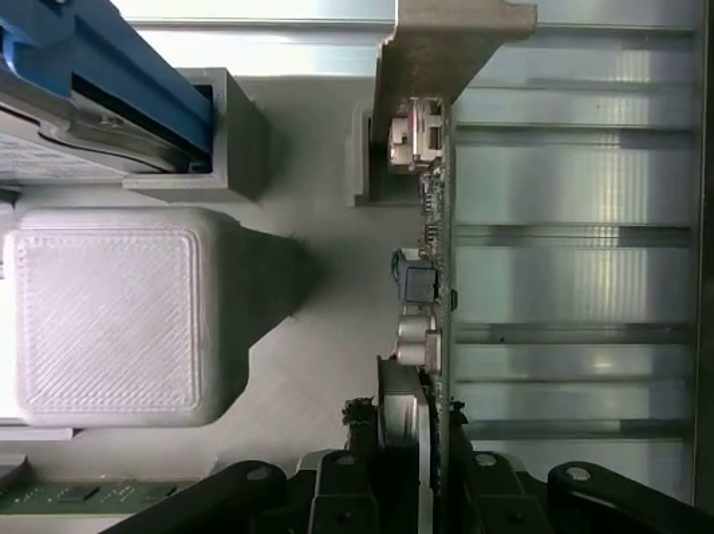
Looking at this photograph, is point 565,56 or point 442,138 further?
point 565,56

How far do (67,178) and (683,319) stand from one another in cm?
24.2

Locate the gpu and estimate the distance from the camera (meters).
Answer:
(433,329), 0.137 meters

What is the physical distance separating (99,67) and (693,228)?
0.681ft

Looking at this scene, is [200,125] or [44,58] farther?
[200,125]

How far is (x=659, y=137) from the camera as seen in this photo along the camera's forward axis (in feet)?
0.673

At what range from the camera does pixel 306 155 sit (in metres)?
0.206

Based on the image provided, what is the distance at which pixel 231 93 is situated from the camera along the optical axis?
17.0 cm

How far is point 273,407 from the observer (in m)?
0.209

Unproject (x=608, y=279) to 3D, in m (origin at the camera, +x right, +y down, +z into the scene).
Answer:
(0.102, 0.005, 0.208)

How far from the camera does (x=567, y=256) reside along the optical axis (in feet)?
0.686

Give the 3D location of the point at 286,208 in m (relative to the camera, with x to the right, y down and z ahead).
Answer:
(-0.027, -0.023, 0.206)

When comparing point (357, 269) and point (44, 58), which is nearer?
point (44, 58)

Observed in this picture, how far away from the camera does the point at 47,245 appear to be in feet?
0.219

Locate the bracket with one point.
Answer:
(446,19)

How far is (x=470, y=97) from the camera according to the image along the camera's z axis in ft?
0.682

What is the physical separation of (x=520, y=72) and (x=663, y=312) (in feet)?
0.369

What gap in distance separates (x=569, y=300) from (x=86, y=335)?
7.35 inches

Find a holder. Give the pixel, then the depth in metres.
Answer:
[365, 154], 0.166 metres

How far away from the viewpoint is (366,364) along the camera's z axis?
20.8 cm
